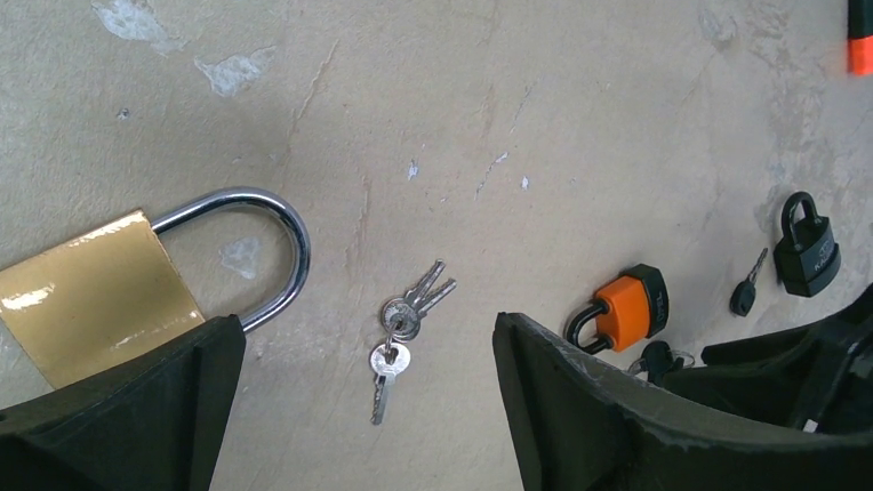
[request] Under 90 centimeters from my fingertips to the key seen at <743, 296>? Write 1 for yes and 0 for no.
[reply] 1
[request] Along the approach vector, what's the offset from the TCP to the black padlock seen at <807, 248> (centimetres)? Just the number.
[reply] 18.5
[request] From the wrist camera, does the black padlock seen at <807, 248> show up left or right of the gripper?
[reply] right
